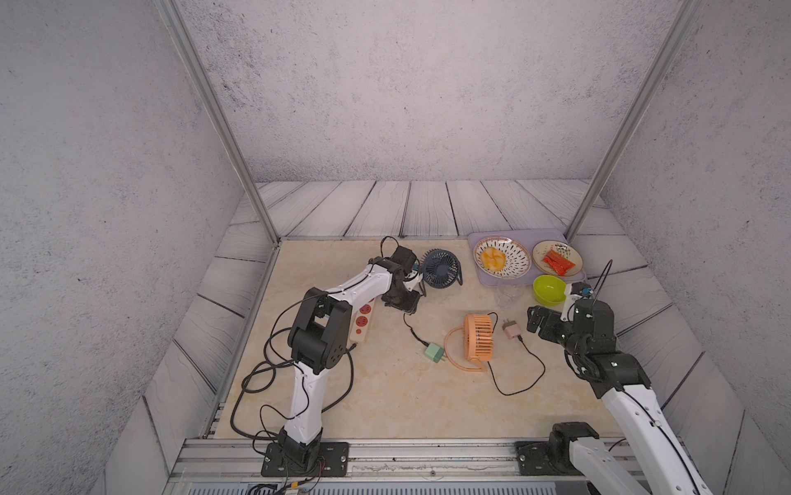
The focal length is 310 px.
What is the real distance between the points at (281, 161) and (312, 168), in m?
0.098
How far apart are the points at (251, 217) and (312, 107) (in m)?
0.459
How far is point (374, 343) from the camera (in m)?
0.951
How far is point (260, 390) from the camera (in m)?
0.857
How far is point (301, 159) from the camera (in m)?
1.019
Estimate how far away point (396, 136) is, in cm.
96.2
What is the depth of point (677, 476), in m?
0.414
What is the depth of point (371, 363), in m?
0.910
